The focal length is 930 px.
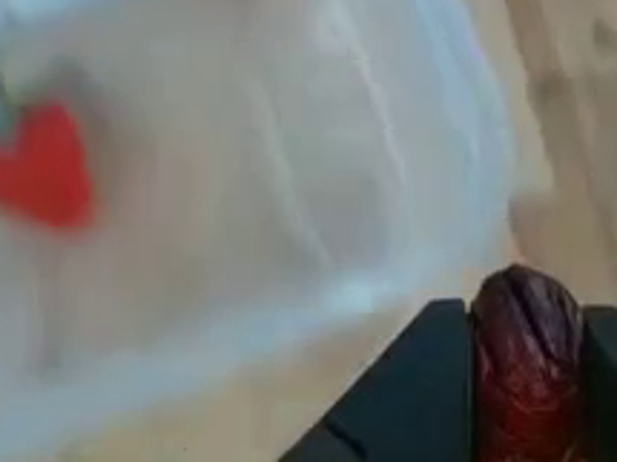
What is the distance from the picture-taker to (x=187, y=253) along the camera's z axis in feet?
0.822

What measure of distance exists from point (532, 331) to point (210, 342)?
0.155m

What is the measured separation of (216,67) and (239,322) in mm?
70

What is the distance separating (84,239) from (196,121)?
1.67 inches

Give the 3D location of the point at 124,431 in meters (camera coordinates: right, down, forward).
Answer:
(-0.045, 0.050, 0.246)

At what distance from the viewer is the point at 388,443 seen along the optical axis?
0.233 ft

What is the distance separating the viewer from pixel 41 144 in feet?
0.799

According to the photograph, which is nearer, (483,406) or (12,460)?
(483,406)

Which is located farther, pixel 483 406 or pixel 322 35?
pixel 322 35

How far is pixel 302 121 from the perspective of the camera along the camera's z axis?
0.818 feet

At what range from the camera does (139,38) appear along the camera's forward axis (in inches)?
10.47

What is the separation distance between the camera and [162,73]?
262mm

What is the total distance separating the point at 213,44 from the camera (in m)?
0.260

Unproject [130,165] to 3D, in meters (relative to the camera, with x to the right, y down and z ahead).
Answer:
(-0.046, -0.018, 0.259)

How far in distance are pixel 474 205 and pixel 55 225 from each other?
0.108 metres

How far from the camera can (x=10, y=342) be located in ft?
0.848

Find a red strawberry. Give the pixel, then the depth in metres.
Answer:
(24,167), 0.243 metres

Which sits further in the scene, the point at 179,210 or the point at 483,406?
the point at 179,210
